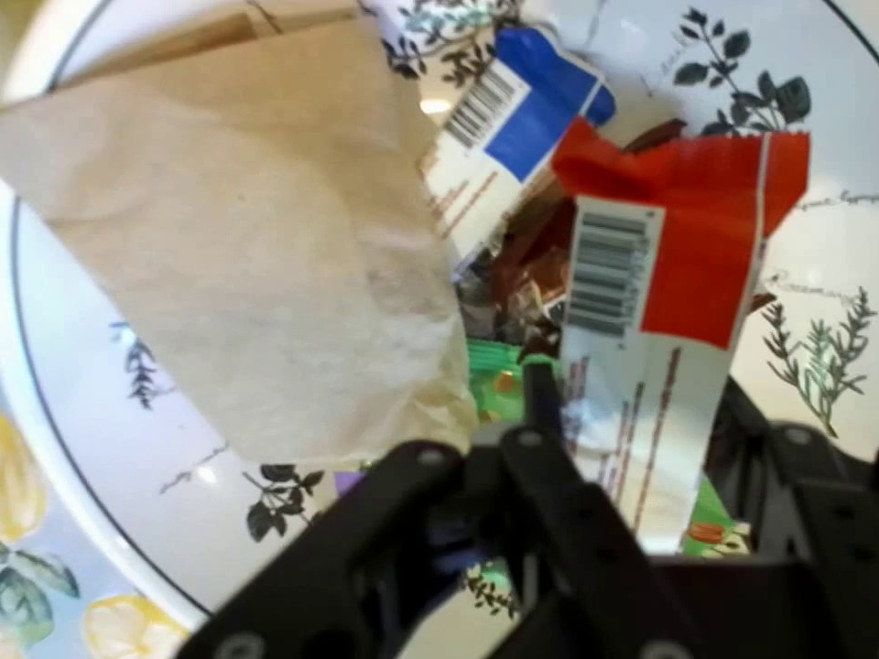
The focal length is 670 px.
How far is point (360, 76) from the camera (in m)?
0.211
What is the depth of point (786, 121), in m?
0.211
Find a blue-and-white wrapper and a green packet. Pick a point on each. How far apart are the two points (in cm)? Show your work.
Blue-and-white wrapper: pixel (504, 119), depth ≈ 22.5 cm
Green packet: pixel (496, 382), depth ≈ 26.6 cm
Gap in the image plane ≈ 9.1 cm
Depth gap = 26.6 - 22.5 = 4.1 cm
Total distance = sqrt(gap in the image plane^2 + depth gap^2) = sqrt(9.1^2 + 4.1^2) = 10.0 cm
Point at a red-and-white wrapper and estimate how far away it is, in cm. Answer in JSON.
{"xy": [649, 264], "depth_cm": 14.1}
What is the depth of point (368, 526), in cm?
10.0
